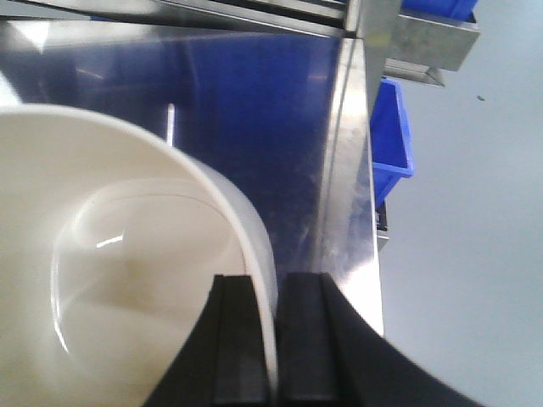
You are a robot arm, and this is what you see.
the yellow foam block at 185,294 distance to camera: not in view
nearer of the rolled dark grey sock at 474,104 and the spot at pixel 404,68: rolled dark grey sock not visible
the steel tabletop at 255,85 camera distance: 488 mm
